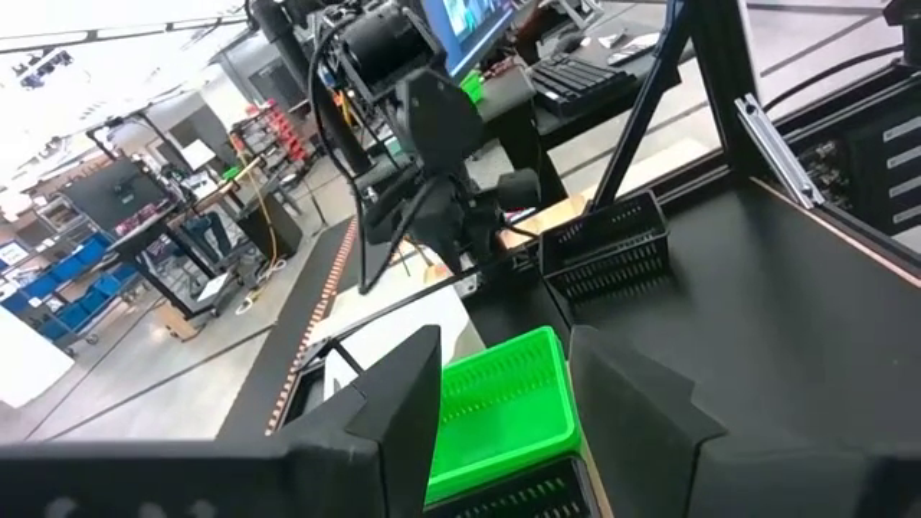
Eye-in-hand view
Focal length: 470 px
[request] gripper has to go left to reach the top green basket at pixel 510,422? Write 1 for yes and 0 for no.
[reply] 0
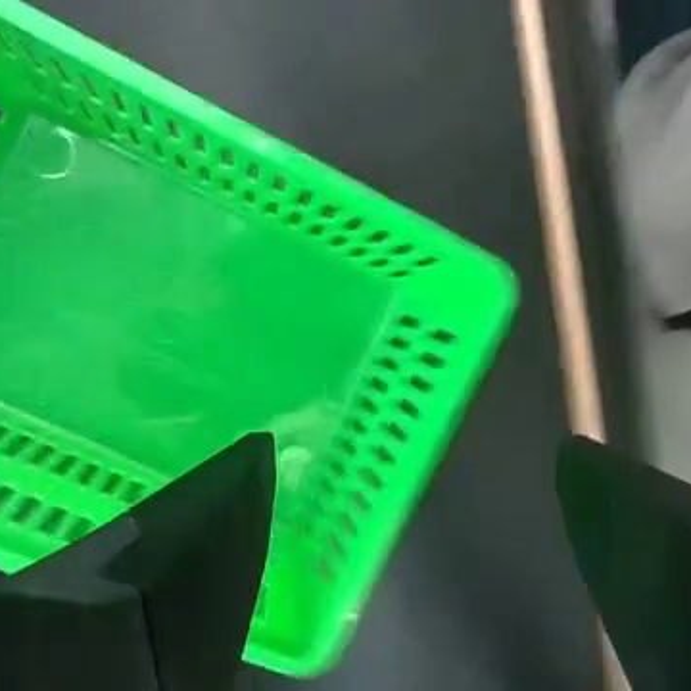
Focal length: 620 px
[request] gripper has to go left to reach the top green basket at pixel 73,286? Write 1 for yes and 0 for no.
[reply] 1
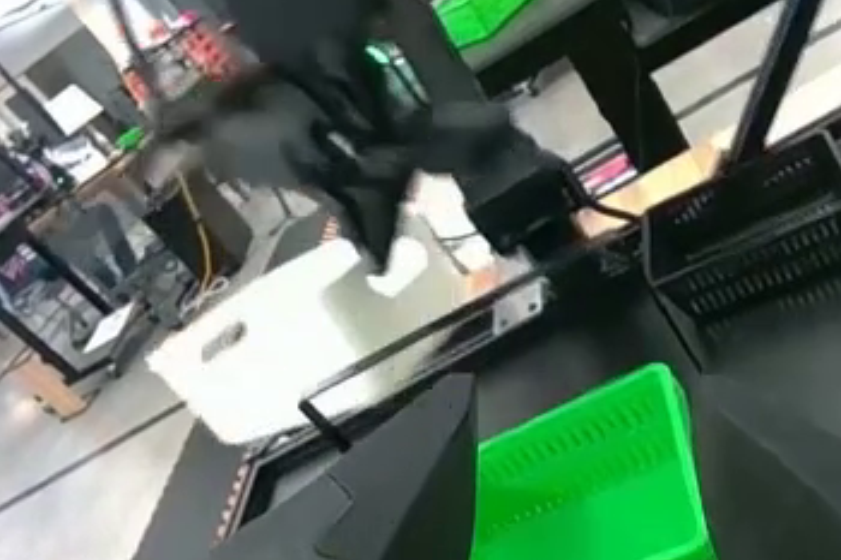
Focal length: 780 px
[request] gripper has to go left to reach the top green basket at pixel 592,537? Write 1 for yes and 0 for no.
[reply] 0
